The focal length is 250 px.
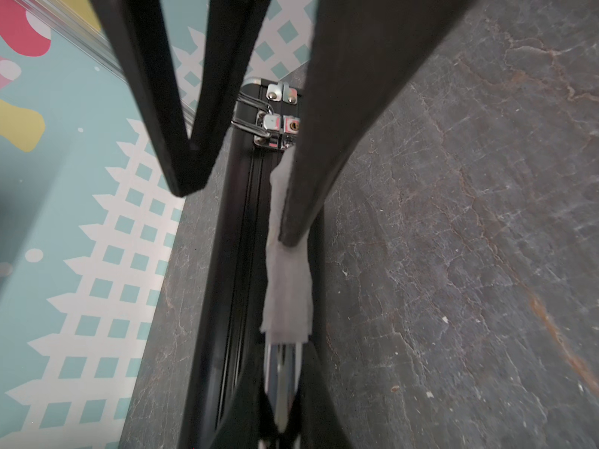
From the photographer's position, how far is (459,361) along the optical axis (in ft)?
0.648

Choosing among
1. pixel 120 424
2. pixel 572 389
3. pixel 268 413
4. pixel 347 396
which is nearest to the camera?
pixel 268 413

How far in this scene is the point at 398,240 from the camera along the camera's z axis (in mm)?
254

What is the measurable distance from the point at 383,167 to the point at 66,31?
637 millimetres

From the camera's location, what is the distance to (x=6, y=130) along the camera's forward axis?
1.218 feet

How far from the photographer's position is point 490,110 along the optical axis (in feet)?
0.810

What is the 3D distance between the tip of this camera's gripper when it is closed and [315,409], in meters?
0.033

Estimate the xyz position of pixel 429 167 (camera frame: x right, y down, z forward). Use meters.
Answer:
(0.129, -0.055, 0.261)

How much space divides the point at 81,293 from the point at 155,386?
20.4cm

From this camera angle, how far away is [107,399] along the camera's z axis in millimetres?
428

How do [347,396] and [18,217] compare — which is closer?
[347,396]

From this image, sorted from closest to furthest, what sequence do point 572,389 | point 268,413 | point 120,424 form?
point 268,413, point 572,389, point 120,424

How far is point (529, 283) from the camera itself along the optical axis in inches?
7.51

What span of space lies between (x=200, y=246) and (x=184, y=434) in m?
0.386

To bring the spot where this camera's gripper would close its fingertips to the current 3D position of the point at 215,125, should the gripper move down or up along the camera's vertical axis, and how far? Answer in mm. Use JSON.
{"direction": "up", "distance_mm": 80}

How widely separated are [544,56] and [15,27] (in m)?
0.751

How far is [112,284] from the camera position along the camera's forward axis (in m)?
0.461

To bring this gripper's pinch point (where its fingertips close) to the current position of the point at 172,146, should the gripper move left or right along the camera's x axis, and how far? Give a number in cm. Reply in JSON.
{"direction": "left", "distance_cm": 3.1}

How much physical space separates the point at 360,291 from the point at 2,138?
58.1 cm

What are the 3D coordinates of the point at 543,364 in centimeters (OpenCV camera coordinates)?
(15.5, 8.4, 17.4)

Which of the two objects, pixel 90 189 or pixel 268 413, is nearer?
pixel 268 413

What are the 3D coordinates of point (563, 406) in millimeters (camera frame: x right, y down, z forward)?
(156, 101, 164)

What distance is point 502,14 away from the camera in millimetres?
272

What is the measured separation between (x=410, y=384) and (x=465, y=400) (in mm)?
36

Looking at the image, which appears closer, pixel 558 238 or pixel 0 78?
pixel 558 238

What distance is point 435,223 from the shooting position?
0.240 m

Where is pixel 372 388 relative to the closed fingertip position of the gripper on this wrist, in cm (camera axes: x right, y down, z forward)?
(6.8, 8.2, 12.6)
